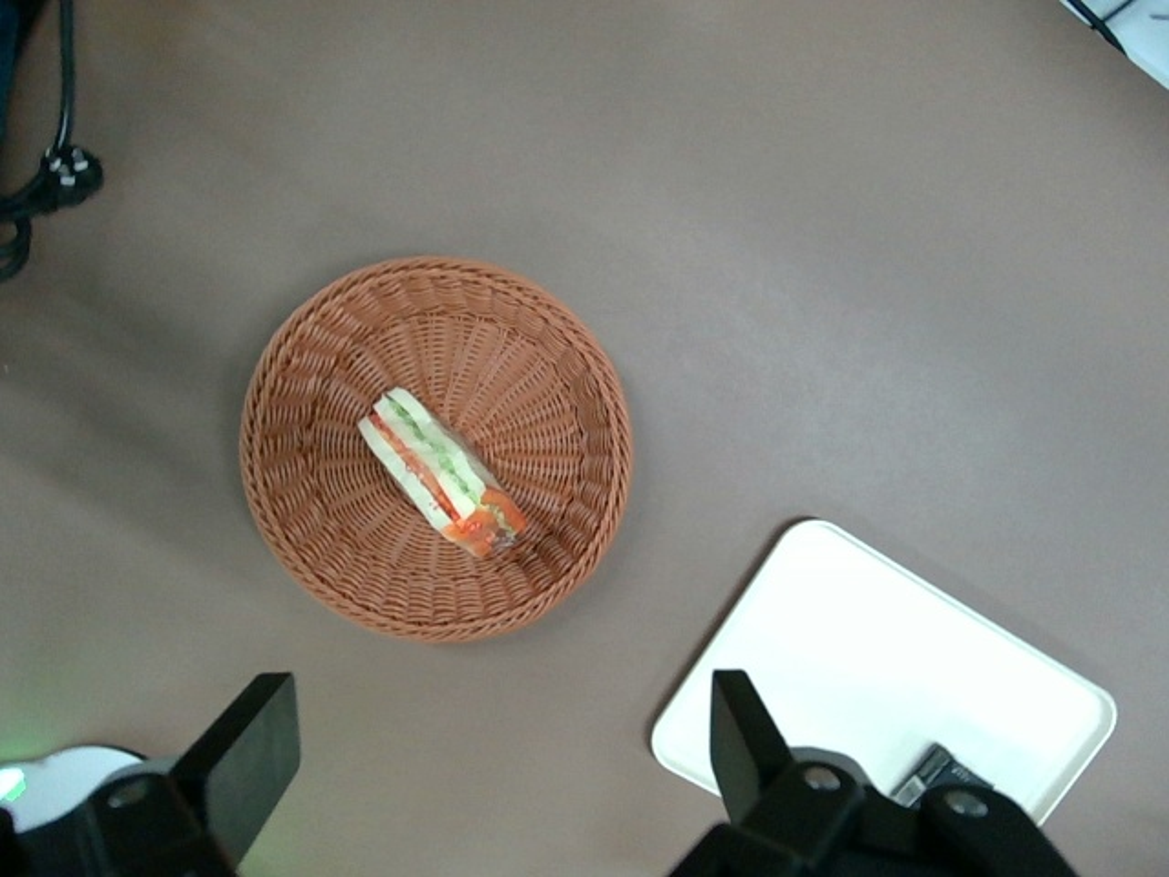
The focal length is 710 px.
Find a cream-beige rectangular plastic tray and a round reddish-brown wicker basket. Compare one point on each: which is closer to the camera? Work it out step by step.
Cream-beige rectangular plastic tray: at (859, 665), depth ≈ 63.5 cm
Round reddish-brown wicker basket: at (558, 357), depth ≈ 55.5 cm
Depths: 55.5 < 63.5
Closer: round reddish-brown wicker basket
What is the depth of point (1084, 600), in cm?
64.0
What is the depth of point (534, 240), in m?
0.563
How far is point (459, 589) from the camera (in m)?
0.582
